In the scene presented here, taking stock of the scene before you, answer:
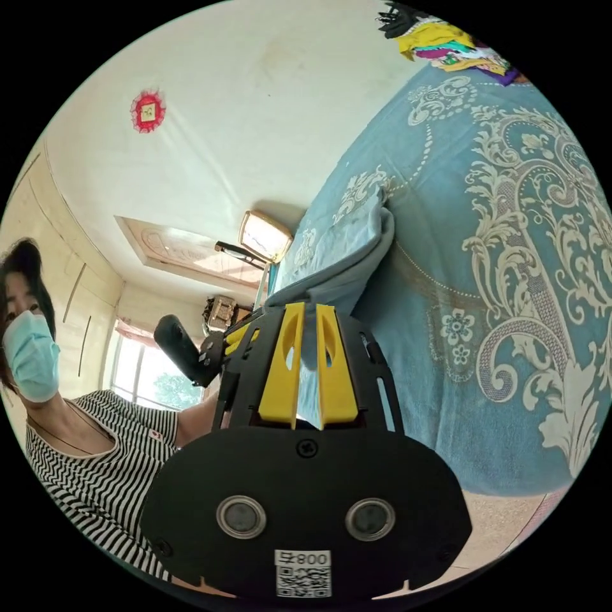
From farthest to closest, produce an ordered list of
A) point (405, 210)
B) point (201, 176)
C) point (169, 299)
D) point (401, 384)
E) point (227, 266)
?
point (169, 299) > point (227, 266) > point (201, 176) > point (405, 210) > point (401, 384)

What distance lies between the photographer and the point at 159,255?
5.705 ft

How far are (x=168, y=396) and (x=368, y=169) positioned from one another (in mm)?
3990

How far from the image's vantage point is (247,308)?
9.027 feet

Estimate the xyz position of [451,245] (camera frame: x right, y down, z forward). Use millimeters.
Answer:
(168, -77, 154)

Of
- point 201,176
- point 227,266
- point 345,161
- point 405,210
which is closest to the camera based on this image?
point 405,210

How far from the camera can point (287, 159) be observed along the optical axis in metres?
0.637

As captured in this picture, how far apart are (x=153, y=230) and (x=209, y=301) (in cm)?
136.8

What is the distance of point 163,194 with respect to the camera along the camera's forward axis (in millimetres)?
812

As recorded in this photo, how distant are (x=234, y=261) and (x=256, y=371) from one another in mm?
1886

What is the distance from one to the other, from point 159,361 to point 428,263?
12.606 feet

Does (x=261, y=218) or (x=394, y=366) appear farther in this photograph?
(x=261, y=218)

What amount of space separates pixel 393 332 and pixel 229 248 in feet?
4.928

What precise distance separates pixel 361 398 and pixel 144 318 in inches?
146.68

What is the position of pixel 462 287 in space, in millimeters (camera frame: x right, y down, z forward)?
(159, -25, 137)

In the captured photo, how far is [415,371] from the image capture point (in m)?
0.165

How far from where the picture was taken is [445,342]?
143 mm

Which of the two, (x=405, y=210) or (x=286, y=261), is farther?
(x=286, y=261)

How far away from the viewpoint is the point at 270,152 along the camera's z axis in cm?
60.3

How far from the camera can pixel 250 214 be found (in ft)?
3.090

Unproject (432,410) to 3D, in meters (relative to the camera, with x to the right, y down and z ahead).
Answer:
(0.123, 0.092, 0.129)

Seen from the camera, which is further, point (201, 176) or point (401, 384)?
point (201, 176)

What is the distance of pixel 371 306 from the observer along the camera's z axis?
0.267 meters
